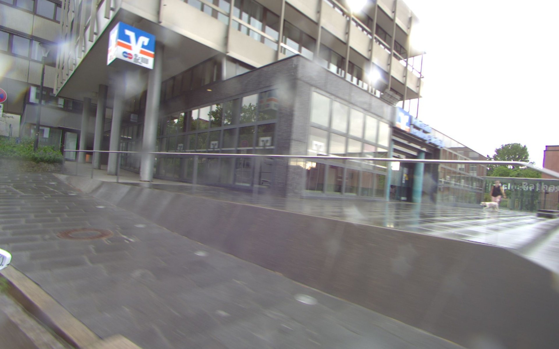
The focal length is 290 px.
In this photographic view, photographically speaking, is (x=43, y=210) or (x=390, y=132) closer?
(x=43, y=210)

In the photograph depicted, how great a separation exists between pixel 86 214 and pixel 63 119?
77.9ft

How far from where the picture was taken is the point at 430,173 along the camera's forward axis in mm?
16018

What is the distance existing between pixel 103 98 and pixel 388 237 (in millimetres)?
18632

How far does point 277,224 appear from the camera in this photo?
458 cm

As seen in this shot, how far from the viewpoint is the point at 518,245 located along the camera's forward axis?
3588mm

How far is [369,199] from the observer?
430 inches

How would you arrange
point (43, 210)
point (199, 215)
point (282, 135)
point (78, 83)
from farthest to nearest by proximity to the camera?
1. point (78, 83)
2. point (282, 135)
3. point (43, 210)
4. point (199, 215)

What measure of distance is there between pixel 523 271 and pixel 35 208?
332 inches

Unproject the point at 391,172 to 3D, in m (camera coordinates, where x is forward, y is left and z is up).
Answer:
(13.05, -5.03, 0.42)

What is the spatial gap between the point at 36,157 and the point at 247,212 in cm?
1265

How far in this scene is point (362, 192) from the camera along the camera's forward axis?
460 inches

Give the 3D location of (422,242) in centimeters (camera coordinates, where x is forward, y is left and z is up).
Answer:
(347, -171, -70)

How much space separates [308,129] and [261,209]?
402 cm

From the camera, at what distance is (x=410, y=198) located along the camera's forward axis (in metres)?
16.1

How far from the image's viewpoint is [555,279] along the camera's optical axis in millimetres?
2749

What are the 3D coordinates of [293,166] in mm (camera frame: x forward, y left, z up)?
(7961, -342, 413)

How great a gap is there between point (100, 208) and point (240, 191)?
12.8 ft

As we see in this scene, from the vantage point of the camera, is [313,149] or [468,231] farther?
[313,149]

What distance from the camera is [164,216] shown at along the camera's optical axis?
6.11 m

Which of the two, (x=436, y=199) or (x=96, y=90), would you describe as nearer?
(x=436, y=199)

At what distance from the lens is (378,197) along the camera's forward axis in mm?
11986

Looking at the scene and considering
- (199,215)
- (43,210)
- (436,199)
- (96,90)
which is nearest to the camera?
(199,215)
